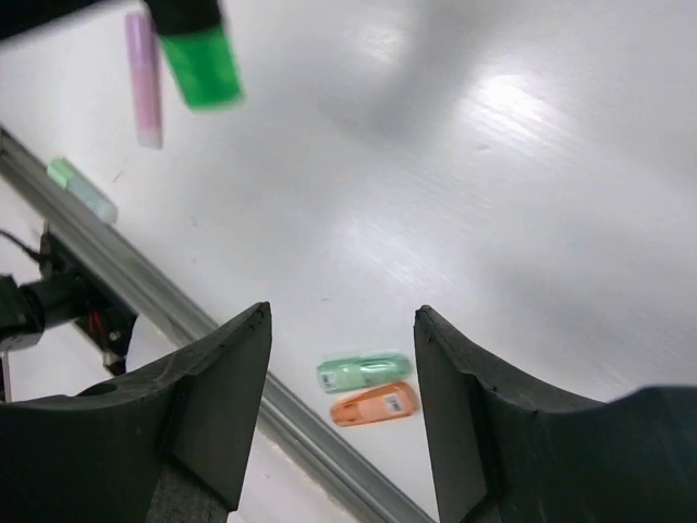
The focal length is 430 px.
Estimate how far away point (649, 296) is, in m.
0.243
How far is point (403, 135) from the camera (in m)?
0.295
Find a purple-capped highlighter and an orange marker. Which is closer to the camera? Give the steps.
Purple-capped highlighter: at (138, 24), depth: about 38.1 cm
Orange marker: at (388, 402), depth: about 33.8 cm
Compare the depths: 33.8 < 38.1
Answer: orange marker
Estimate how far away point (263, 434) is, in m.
0.436
